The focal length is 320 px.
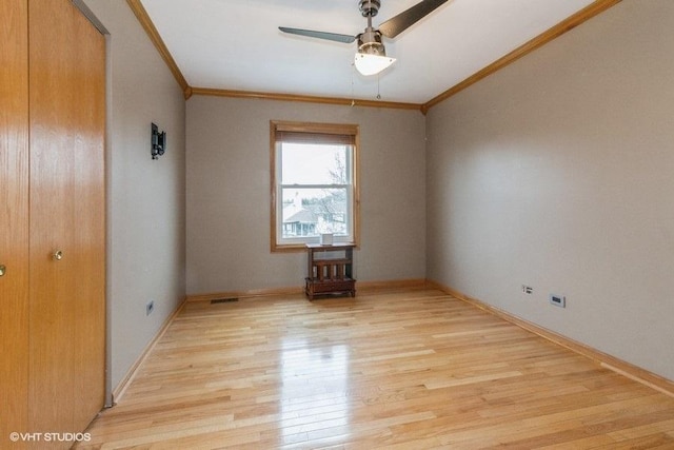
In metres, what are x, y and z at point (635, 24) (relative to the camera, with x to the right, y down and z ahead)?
(1.98, -1.32, 2.12)

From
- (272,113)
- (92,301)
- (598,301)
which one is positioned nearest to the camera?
(92,301)

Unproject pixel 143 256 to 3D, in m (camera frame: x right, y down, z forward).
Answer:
(-1.46, 0.24, 2.43)

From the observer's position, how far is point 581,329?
2.53 metres

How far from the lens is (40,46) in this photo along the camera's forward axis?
129 centimetres

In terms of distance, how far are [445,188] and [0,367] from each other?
422 cm

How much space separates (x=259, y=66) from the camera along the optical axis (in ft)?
11.0

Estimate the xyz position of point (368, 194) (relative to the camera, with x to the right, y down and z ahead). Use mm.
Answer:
(437, -430, 4520)

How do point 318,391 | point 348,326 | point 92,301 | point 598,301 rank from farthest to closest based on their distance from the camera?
point 348,326, point 598,301, point 318,391, point 92,301

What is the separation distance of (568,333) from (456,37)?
267 centimetres

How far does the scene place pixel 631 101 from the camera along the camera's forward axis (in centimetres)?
217

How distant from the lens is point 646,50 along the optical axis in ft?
6.82

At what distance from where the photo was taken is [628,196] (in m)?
2.19

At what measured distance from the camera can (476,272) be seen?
374 centimetres

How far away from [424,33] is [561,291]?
246 cm

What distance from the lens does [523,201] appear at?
3.05 m

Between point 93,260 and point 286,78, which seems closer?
point 93,260

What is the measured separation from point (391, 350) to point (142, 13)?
10.4 feet

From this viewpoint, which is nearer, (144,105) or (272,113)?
(144,105)

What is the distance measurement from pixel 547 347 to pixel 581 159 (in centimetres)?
154

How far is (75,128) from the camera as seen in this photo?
1.53 m

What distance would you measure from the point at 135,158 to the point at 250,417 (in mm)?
1849

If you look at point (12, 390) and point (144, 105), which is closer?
point (12, 390)
